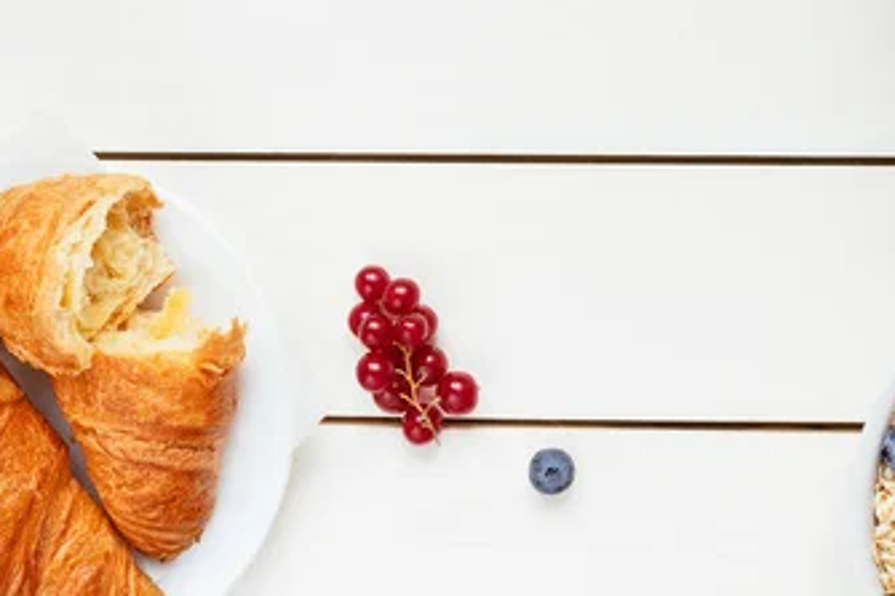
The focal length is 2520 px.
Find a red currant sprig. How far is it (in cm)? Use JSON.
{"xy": [407, 356], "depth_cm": 72.5}
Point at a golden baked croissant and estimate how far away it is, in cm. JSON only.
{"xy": [156, 423], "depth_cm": 69.0}
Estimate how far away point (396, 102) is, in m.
0.749
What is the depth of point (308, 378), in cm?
74.0
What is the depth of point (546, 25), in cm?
74.9
